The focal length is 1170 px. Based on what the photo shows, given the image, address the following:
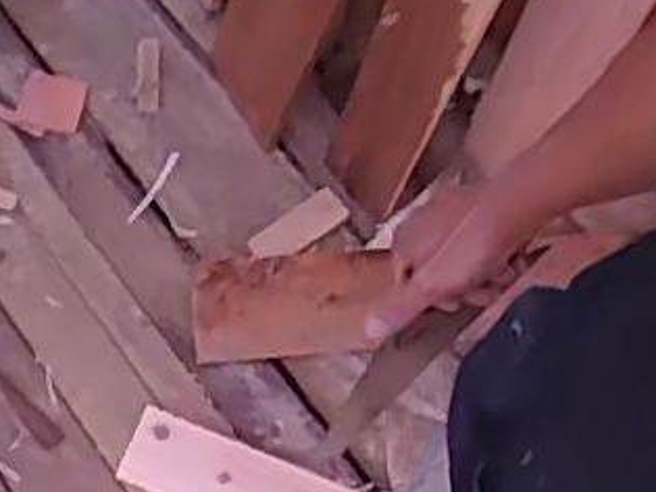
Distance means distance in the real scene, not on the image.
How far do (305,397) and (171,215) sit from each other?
294mm

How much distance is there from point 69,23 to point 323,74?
0.369 m

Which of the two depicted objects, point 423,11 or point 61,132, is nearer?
point 423,11

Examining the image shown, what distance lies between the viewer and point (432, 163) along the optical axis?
4.923 ft

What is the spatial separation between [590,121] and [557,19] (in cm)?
66.5

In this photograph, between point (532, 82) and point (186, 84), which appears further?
point (186, 84)

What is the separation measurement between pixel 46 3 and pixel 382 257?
1.982ft

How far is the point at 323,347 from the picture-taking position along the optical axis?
144.2 centimetres

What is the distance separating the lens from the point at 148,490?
4.447 ft

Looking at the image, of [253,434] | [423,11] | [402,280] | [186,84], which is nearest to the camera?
[402,280]

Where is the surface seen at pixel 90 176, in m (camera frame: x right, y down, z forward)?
(-0.312, -0.092, 1.523)

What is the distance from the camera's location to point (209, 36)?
1624 mm

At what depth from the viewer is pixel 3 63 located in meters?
1.563

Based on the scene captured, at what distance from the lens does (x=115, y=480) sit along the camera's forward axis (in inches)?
53.21

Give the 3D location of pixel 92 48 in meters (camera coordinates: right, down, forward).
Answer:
(-0.323, -0.271, 1.584)

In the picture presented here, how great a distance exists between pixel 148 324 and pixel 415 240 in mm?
741

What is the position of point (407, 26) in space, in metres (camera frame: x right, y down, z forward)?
(0.087, -0.242, 1.296)

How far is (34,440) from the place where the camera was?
1.358 metres

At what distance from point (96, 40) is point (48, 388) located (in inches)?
19.62

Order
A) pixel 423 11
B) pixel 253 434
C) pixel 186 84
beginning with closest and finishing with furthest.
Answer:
pixel 423 11 < pixel 253 434 < pixel 186 84

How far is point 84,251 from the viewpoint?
1473 millimetres

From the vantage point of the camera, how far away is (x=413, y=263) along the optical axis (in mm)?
765

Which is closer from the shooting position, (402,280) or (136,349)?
(402,280)
